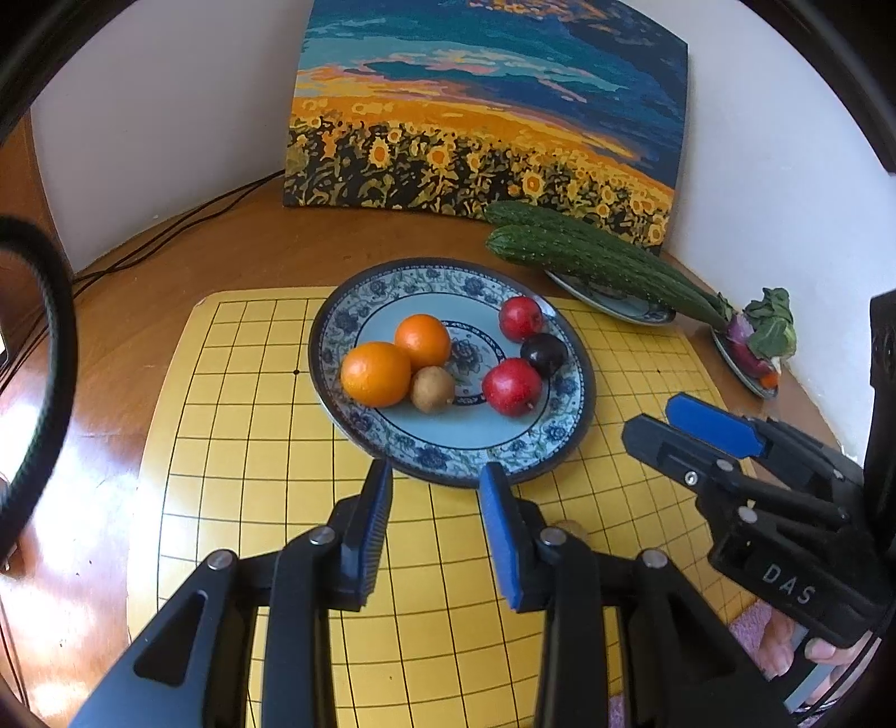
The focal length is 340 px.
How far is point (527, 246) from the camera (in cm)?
24.4
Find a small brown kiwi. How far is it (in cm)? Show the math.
Location: (430, 385)
Endpoints: (432, 366), (432, 413)
Apparent span = 413 - 366 = 47 px
Physical span ≈ 2.3 cm
Depth = focal length × physical span / apparent span = 340 × 2.3 / 47 = 16.6 cm
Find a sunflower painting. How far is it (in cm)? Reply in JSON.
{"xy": [449, 107], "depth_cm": 27.4}
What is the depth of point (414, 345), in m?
0.178
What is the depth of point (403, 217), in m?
0.332
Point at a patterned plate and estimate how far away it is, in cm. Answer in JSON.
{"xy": [443, 448], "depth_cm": 16.9}
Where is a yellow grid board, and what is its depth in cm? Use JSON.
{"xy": [247, 463], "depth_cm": 15.1}
